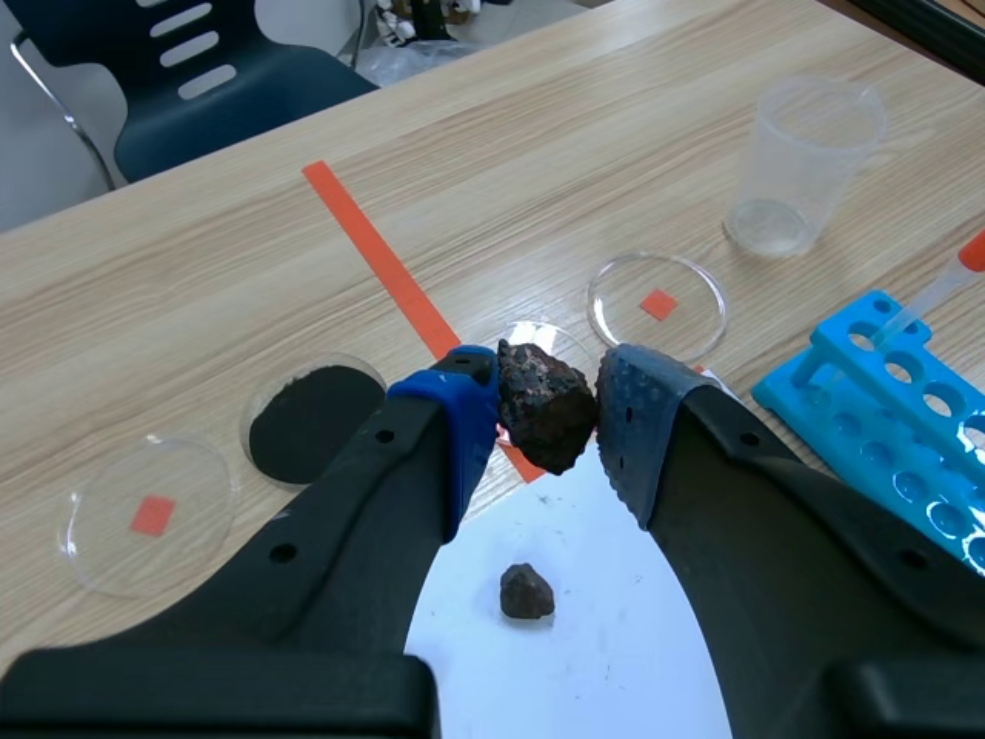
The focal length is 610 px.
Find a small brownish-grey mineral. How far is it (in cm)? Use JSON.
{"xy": [548, 411], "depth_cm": 13.8}
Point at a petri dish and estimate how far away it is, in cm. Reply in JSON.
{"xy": [657, 300], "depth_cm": 40.8}
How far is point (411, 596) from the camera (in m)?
0.107
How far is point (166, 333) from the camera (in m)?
0.403
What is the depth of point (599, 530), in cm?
32.3
